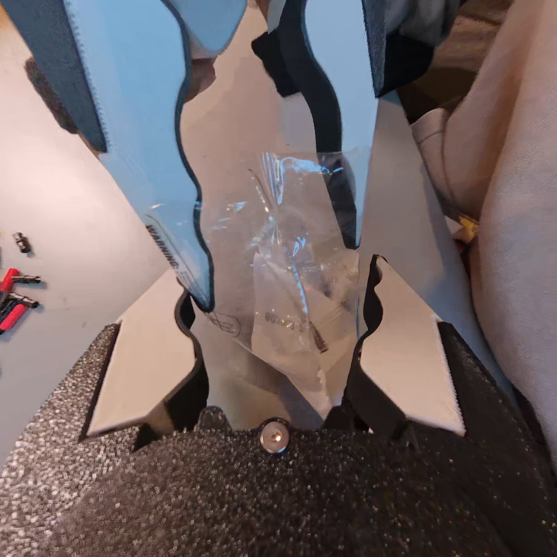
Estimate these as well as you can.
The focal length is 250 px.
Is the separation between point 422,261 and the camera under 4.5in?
No
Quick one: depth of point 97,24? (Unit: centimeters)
5.9cm
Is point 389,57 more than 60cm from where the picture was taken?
No
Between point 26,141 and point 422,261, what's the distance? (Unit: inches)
13.3in
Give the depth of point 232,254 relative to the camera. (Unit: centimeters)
9.4cm
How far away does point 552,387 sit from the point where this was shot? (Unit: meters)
0.128m
